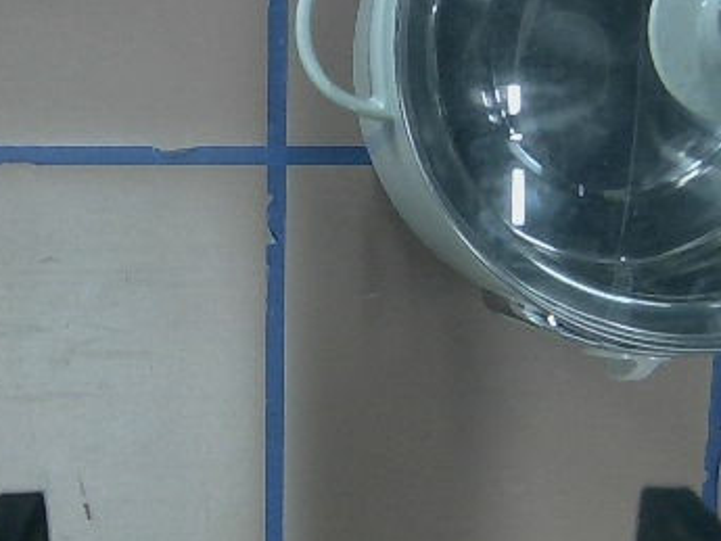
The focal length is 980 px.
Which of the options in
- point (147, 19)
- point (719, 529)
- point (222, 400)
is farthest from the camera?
point (222, 400)

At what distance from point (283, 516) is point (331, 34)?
10.18 inches

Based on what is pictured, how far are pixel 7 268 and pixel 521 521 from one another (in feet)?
1.015

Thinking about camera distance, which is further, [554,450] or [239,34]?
[554,450]

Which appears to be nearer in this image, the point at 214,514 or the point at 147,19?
the point at 147,19

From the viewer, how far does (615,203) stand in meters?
0.468

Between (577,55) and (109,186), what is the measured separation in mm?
238

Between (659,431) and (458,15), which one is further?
(659,431)

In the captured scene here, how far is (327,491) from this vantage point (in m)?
0.532

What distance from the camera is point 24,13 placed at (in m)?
0.479

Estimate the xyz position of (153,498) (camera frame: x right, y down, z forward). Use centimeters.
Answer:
(-11.3, 12.4, 52.4)

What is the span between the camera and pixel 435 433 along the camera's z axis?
53.3cm

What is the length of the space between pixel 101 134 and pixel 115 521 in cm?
20.9

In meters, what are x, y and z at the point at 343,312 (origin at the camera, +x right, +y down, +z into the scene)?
(-0.009, 0.022, 0.518)

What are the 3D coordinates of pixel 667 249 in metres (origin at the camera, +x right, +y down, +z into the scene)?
(0.138, -0.009, 0.458)

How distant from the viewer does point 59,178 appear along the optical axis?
49.3cm

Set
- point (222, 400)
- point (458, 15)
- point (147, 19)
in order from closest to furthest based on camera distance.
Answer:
point (458, 15) → point (147, 19) → point (222, 400)

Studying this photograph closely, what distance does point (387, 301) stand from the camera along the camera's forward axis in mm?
520

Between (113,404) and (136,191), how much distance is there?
11.5cm

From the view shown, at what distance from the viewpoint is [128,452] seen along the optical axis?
51.8 centimetres

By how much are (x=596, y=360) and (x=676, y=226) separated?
0.104 metres

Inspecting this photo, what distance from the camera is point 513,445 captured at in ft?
1.768

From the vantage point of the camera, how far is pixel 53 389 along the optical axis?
1.671ft
